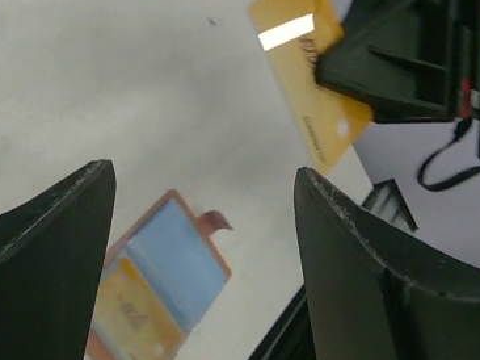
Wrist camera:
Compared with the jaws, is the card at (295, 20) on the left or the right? Right
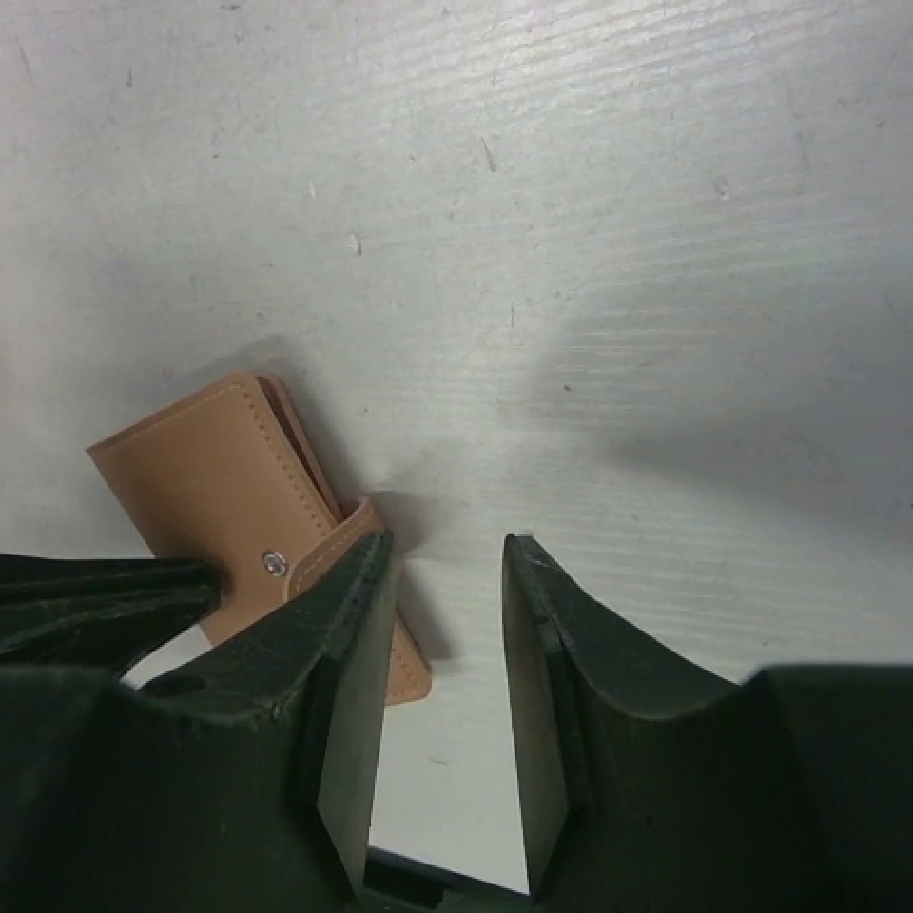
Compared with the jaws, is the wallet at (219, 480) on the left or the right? Left
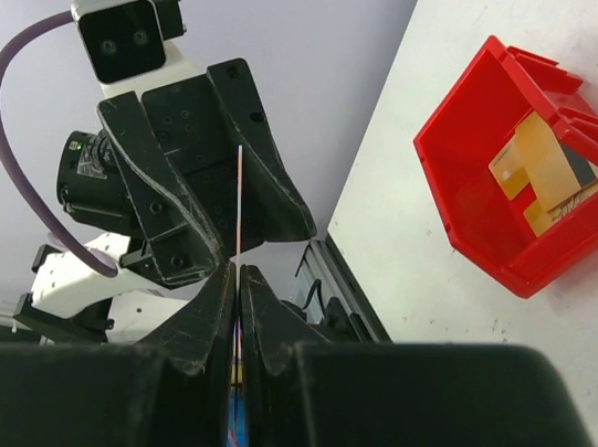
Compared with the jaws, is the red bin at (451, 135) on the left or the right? Right
